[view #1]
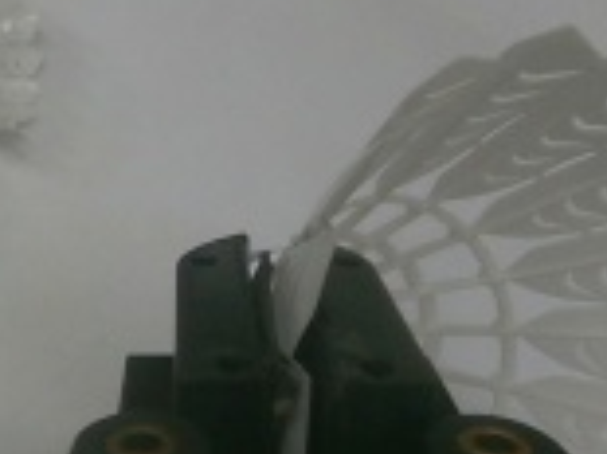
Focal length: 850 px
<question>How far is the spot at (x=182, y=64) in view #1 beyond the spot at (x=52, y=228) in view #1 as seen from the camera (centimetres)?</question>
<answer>5.1 cm</answer>
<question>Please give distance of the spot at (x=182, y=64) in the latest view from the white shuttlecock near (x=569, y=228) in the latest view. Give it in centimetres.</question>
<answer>15.0 cm</answer>
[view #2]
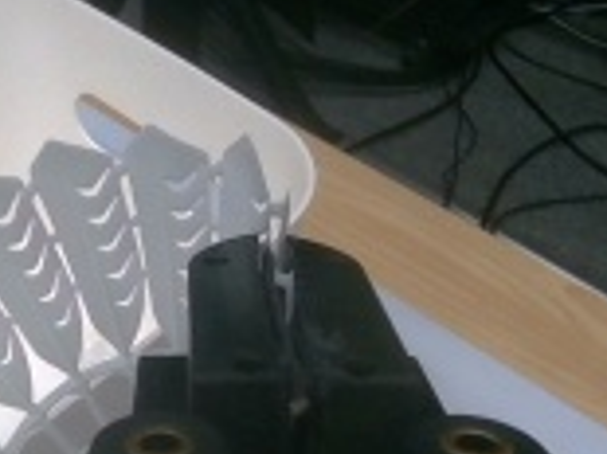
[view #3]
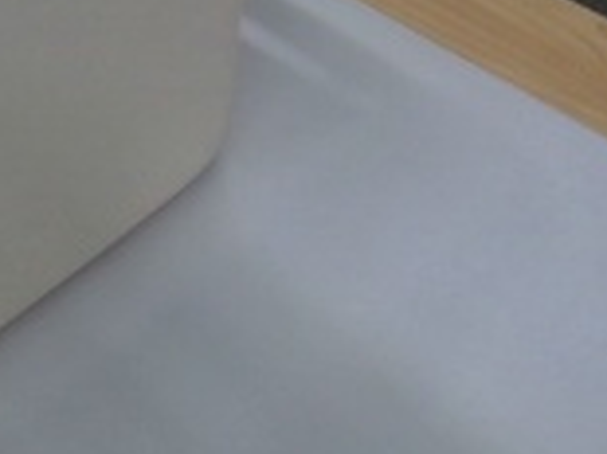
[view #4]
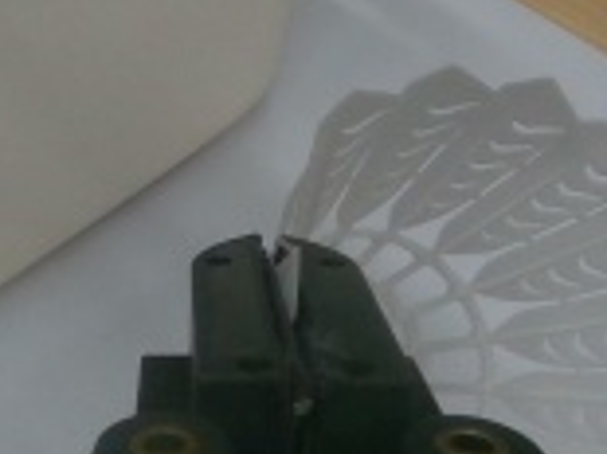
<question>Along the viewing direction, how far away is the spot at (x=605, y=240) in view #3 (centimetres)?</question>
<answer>31.8 cm</answer>
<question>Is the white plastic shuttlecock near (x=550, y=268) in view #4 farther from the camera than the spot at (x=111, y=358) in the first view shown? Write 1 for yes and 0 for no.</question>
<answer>0</answer>
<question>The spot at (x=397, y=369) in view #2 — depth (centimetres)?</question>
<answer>8.1 cm</answer>
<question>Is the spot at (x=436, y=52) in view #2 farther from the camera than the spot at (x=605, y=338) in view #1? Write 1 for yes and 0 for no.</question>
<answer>1</answer>
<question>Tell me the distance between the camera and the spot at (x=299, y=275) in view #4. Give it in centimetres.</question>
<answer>10.5 cm</answer>
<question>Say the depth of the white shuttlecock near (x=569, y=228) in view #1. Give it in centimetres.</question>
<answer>15.8 cm</answer>
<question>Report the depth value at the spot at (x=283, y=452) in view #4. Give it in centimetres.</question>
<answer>8.0 cm</answer>
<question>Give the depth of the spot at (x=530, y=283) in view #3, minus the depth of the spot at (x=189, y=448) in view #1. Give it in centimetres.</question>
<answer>23.1 cm</answer>
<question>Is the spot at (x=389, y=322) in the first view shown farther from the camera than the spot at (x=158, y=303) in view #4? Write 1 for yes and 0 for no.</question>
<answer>0</answer>
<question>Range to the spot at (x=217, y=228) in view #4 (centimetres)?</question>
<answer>28.0 cm</answer>
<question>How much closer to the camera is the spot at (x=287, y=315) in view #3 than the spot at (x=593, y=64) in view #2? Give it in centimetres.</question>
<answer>154.9 cm</answer>
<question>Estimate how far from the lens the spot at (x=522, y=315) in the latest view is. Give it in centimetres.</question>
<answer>16.2 cm</answer>
